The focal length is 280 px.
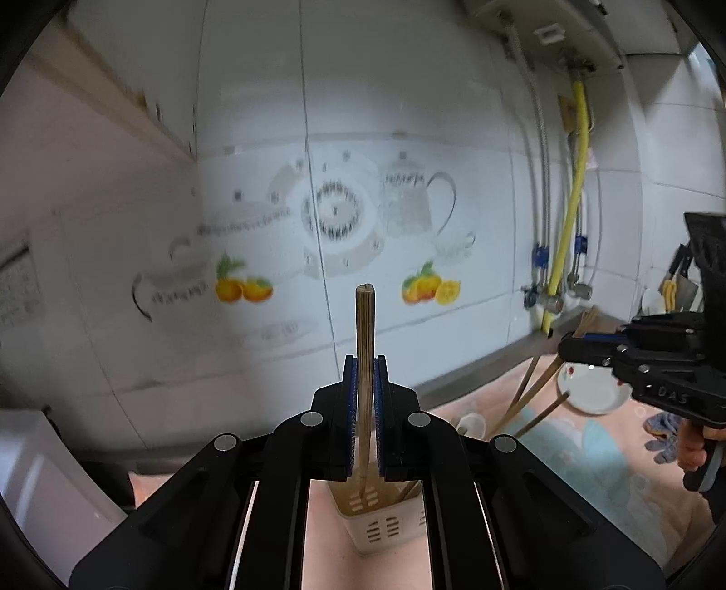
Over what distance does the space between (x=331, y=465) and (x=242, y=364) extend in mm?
287

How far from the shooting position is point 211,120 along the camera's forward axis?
22.4 centimetres

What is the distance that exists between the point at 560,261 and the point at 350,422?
0.557 meters

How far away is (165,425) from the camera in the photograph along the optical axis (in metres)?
0.286

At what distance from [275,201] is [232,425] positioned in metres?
0.300

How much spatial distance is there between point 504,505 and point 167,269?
0.332m

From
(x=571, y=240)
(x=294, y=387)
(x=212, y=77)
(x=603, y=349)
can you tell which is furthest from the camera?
(x=571, y=240)

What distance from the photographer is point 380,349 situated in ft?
1.243

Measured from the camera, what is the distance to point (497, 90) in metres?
0.340

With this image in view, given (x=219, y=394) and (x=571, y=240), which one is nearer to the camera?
(x=219, y=394)

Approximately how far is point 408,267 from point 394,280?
0.025 meters

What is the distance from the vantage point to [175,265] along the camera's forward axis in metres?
0.253

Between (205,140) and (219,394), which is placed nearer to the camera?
(205,140)

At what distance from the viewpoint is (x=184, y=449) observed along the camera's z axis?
29.0 centimetres

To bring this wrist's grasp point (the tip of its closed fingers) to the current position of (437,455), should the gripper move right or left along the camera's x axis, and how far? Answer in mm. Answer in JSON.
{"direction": "right", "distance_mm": 19}

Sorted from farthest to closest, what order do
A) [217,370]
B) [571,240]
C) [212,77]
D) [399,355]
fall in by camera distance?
[571,240]
[399,355]
[217,370]
[212,77]

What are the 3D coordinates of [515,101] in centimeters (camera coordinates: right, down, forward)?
(26.8, -34.3, 35.8)

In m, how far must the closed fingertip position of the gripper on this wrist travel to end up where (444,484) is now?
0.080

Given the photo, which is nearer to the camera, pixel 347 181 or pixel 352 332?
pixel 347 181

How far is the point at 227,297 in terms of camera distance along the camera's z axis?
285mm

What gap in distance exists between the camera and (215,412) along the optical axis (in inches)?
12.25

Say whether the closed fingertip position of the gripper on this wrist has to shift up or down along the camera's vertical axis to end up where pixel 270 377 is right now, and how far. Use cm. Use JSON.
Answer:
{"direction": "down", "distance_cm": 7.1}

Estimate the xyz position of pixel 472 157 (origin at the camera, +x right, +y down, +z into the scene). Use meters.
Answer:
(0.156, -0.200, 0.354)

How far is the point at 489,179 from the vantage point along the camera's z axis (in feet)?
1.234

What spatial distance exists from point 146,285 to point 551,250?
0.665 m

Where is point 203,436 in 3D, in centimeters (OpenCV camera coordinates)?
(-23.2, 20.4, 31.1)

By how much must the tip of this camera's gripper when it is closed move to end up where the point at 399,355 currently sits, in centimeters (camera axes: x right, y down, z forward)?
(4.9, 5.4, 26.4)
